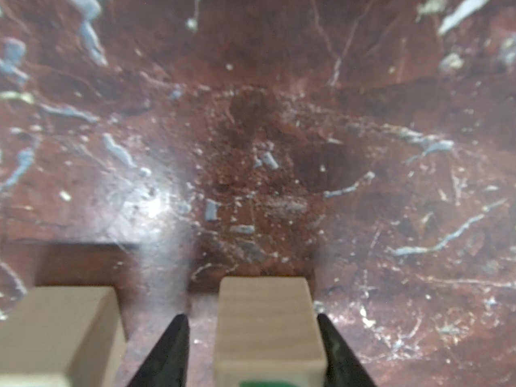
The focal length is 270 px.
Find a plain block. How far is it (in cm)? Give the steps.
Pixel: (270, 356)
Edge pixels: (215, 348), (323, 348)
Span in the image = 323 - 215 = 108 px
Physical span: about 3.0 cm
Distance from the camera = focal length * physical span / span in the image = 270 * 3.0 / 108 = 7.5 cm
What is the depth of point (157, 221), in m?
0.09
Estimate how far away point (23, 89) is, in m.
0.07
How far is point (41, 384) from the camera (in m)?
0.07
